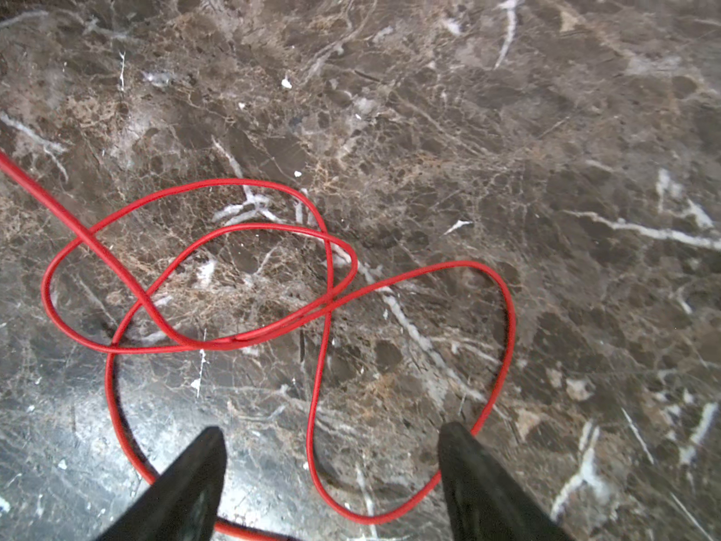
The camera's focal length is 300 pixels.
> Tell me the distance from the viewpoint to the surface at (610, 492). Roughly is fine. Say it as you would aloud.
Eighteen centimetres
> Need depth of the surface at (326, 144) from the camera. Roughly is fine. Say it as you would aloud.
Nineteen centimetres
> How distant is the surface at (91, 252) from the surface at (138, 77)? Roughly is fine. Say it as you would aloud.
Eleven centimetres
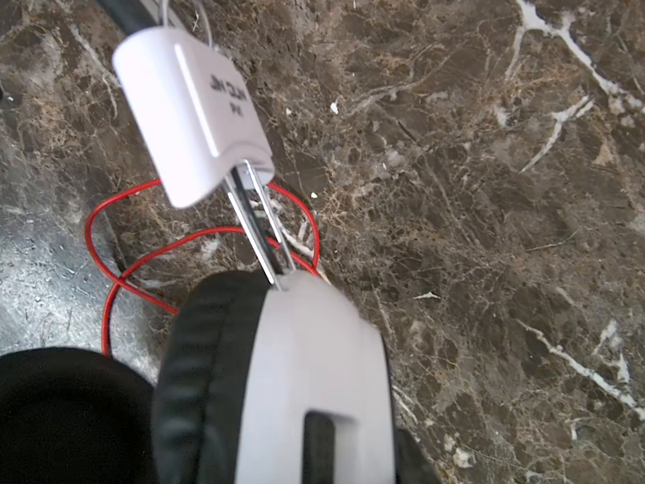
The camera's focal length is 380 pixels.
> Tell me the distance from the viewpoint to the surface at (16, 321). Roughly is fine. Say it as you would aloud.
Twenty-four centimetres
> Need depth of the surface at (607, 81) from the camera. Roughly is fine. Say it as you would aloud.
Twenty-seven centimetres
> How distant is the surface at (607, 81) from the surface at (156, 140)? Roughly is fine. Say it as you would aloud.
Thirty-two centimetres
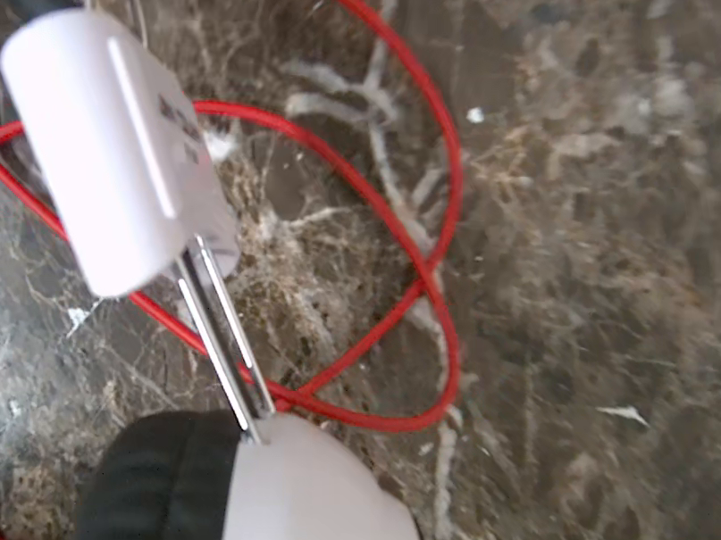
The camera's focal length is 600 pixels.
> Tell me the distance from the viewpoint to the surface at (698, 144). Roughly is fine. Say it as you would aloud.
Twenty centimetres
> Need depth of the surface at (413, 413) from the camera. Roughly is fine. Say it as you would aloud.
Nineteen centimetres
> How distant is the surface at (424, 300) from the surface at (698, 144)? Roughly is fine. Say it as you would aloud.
Nine centimetres
